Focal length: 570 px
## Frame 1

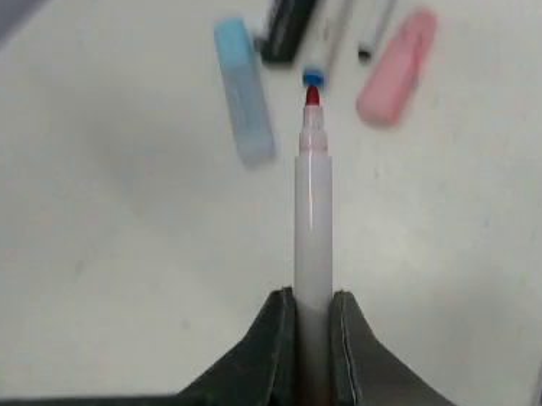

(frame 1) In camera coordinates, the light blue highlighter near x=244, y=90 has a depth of 38.2cm.
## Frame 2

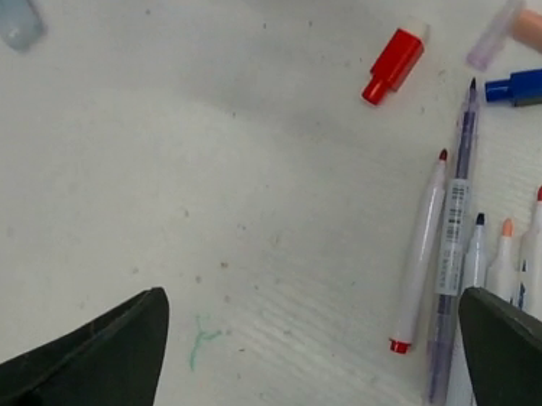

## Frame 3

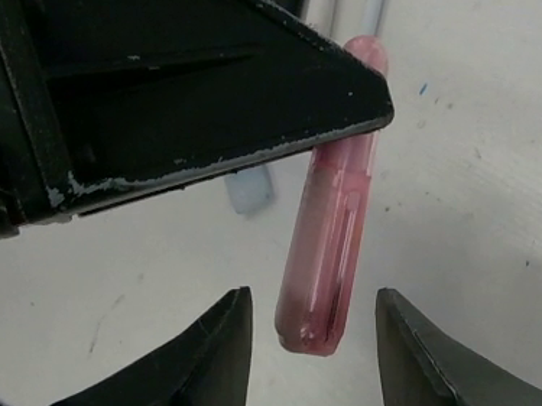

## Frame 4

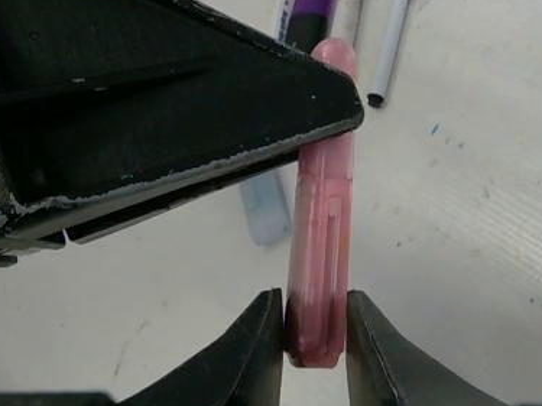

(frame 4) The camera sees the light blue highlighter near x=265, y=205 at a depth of 33.2cm.
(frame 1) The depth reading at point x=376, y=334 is 29.5cm.
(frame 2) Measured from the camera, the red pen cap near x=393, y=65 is 24.6cm away.
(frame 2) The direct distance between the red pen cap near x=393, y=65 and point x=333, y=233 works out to 7.9cm.
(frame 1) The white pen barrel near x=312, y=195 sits 14.6cm from the camera.
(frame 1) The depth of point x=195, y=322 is 33.9cm.
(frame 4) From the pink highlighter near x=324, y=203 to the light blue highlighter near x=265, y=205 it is 19.6cm.
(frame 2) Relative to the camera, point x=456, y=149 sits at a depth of 24.1cm.
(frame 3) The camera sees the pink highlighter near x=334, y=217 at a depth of 14.2cm.
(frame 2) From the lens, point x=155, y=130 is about 30.1cm away.
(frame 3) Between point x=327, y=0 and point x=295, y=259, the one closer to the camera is point x=295, y=259.
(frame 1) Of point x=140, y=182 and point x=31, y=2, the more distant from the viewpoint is point x=31, y=2.
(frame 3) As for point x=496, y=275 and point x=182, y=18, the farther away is point x=496, y=275.
